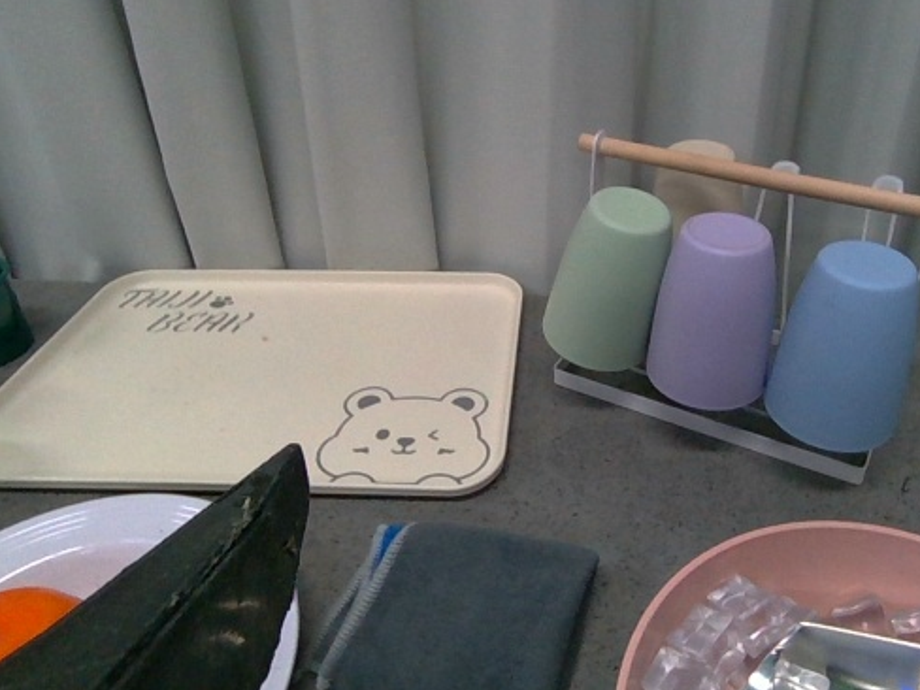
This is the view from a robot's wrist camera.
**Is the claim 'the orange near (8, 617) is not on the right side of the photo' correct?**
Yes

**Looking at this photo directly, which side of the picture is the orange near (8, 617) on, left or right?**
Left

